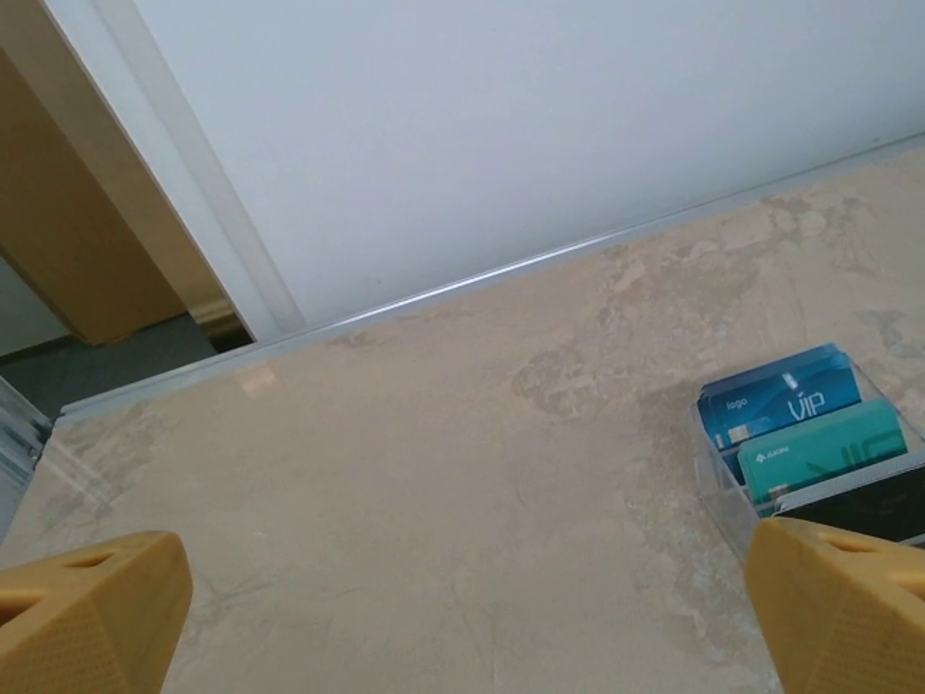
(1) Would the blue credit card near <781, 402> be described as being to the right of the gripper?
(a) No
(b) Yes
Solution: (b)
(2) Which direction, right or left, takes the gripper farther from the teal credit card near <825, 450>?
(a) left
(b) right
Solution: (a)
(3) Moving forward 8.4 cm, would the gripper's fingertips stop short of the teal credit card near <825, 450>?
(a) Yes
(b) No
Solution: (a)
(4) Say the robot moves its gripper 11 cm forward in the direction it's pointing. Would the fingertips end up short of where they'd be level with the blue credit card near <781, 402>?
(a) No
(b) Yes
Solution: (b)
